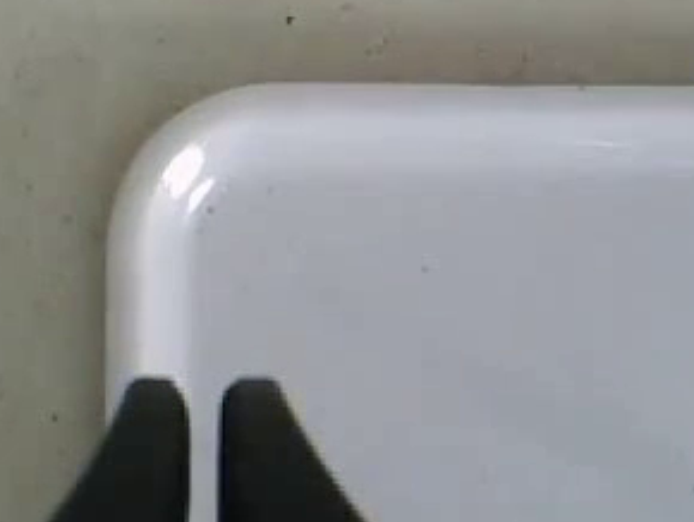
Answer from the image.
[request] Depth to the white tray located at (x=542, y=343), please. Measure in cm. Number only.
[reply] 25.7
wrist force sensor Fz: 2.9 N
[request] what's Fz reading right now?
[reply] The wrist force sensor reads 2.9 N on Fz.
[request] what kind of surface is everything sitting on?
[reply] A plain beige-grey surface with a few small dark specks.
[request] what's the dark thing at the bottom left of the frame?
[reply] The gripper's two black fingers
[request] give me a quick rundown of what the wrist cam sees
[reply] A glossy white tray-like object with a rounded corner fills most of the view, and the part in view looks empty apart from a few tiny specks. Two black gripper fingers poke in at the bottom left. The surface around it is a dull beige-grey with small dark marks.
